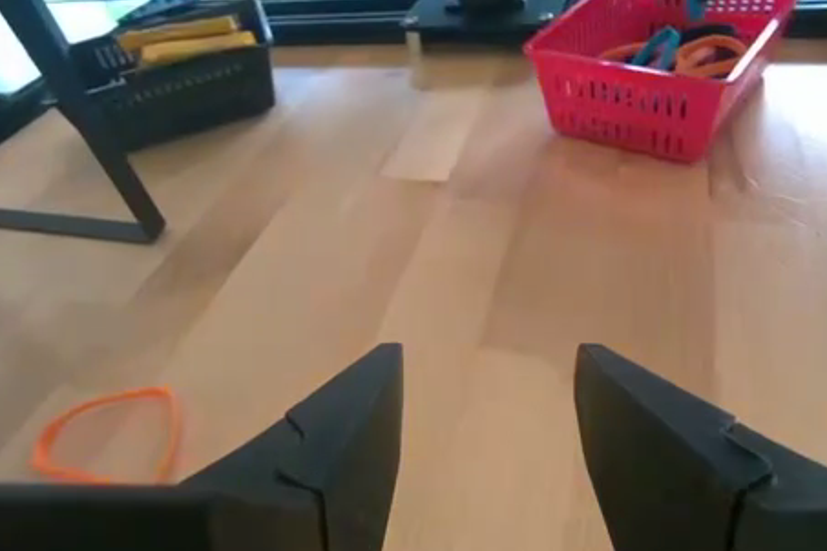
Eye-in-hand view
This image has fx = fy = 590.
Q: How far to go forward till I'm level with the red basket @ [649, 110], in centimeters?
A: 22.1
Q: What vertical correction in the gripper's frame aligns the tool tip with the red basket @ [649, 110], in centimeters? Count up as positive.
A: 2.8
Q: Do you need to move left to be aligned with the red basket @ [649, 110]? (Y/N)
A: N
